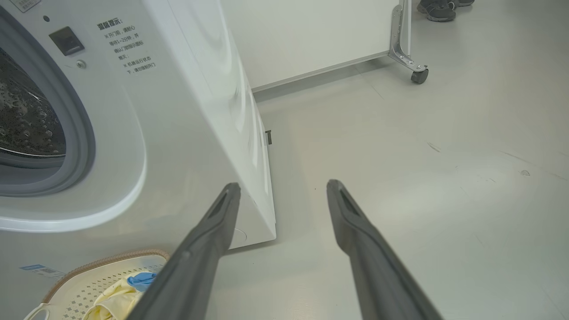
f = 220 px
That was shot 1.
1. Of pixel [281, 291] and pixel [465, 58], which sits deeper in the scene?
Pixel [465, 58].
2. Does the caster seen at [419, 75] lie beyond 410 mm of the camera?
Yes.
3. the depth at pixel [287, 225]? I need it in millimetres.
519 mm.
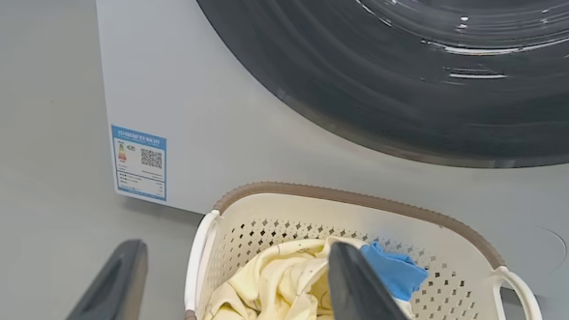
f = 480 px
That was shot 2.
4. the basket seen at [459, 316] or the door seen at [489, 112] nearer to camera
The door.
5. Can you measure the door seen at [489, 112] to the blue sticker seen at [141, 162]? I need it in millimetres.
356 mm.
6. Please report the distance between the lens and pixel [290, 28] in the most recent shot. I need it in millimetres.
373 mm.
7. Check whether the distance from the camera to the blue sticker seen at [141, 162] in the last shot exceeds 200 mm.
Yes.
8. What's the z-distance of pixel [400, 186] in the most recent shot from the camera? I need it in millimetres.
500 mm.
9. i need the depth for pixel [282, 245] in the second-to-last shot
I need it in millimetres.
489 mm.
